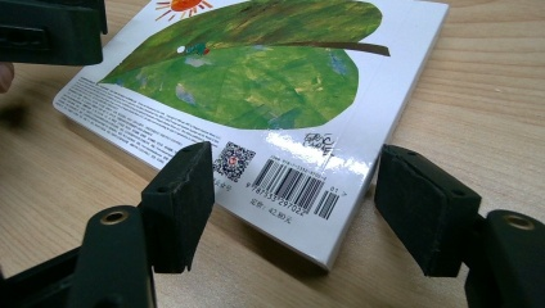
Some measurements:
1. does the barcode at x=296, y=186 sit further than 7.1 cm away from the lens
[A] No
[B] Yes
B
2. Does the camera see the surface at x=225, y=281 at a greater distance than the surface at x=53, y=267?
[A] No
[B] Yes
B
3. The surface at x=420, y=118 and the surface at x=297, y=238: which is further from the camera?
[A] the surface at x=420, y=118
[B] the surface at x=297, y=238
A
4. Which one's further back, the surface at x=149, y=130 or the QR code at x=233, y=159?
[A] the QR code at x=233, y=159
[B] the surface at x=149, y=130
B
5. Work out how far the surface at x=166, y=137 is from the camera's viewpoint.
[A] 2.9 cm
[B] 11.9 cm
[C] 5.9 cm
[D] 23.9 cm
B
